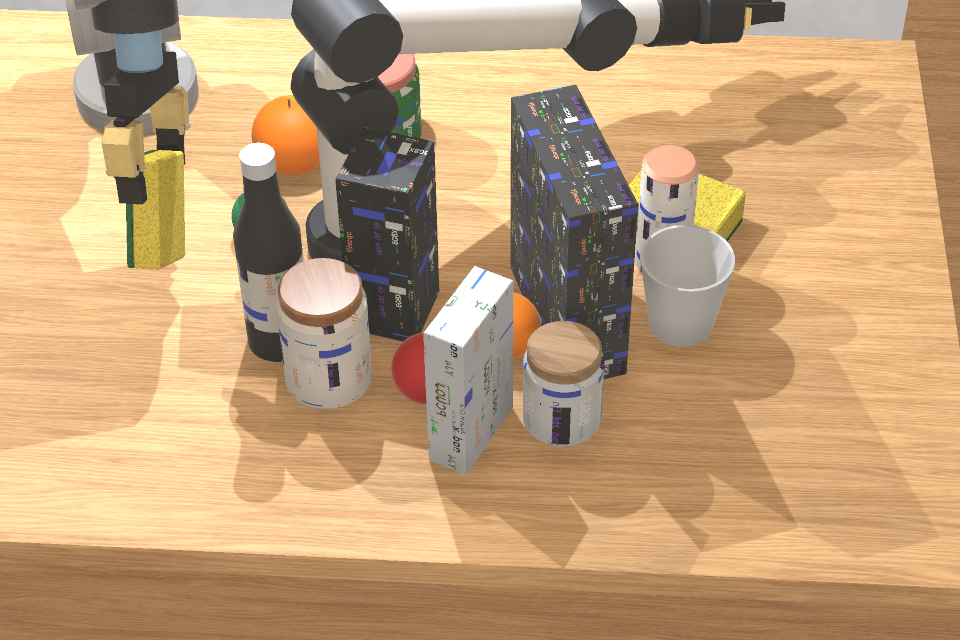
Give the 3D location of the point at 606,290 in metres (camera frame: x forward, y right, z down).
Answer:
(1.673, 0.111, -0.026)

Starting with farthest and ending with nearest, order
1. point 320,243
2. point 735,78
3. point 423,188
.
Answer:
1. point 735,78
2. point 320,243
3. point 423,188

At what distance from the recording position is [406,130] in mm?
1949

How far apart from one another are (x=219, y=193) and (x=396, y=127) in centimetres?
19.2

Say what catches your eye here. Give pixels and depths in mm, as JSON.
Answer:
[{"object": "sponge", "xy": [158, 214], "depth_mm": 1737}, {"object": "can", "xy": [666, 192], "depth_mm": 1759}]

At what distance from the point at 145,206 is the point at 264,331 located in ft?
0.514

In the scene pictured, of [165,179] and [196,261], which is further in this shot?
[196,261]

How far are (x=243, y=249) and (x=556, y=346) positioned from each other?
0.289 metres

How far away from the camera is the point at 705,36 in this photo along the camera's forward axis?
6.234ft

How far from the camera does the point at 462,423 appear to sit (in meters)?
1.633

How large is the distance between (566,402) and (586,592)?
1.080 m

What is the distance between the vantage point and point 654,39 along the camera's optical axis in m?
1.899

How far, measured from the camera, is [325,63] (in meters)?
1.694

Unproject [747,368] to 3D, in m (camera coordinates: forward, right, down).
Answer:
(1.768, 0.248, 0.045)

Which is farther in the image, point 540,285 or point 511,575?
point 540,285

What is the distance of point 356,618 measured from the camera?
2.658 metres

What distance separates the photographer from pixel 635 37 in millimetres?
1886

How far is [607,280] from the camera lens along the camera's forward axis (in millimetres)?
1664
